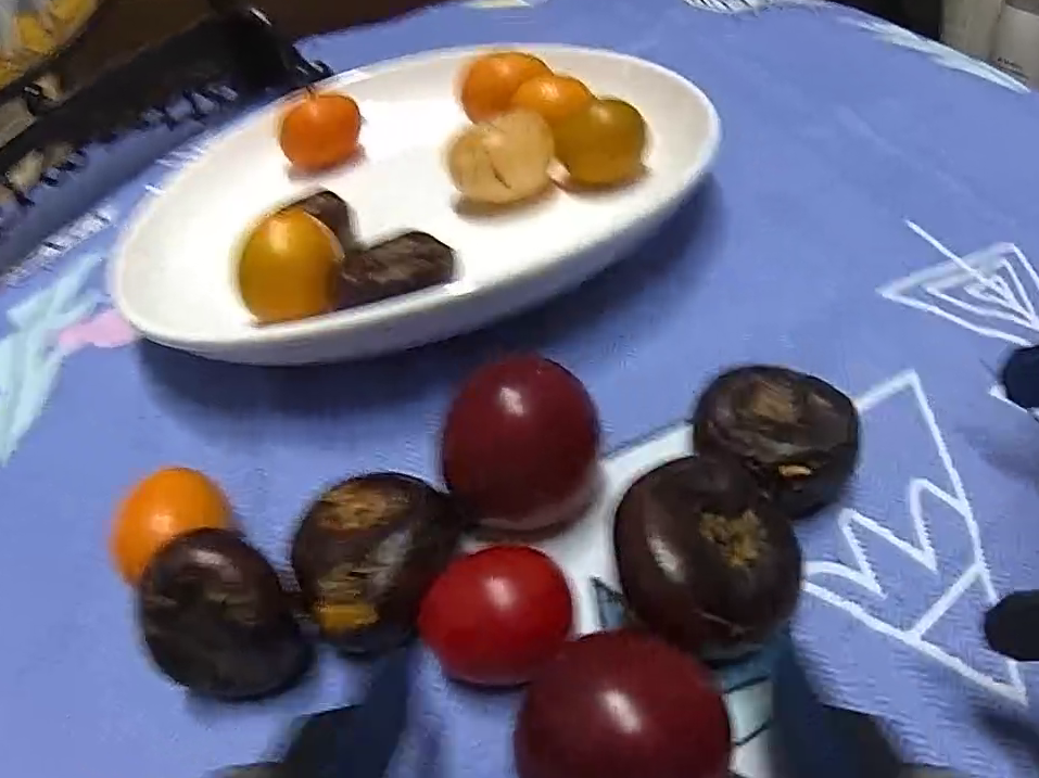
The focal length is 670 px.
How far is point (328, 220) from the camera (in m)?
0.220
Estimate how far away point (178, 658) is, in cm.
12.1
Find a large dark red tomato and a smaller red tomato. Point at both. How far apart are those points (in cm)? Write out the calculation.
Large dark red tomato: pixel (622, 735), depth ≈ 9.8 cm
Smaller red tomato: pixel (497, 615), depth ≈ 12.4 cm
Difference in the image plane ≈ 2.6 cm
Depth difference = 12.4 − 9.8 = 2.6 cm
Straight-line distance = √(difference in the image plane² + depth difference²) = √(2.6² + 2.6²) = 3.7 cm
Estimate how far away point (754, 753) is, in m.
0.124
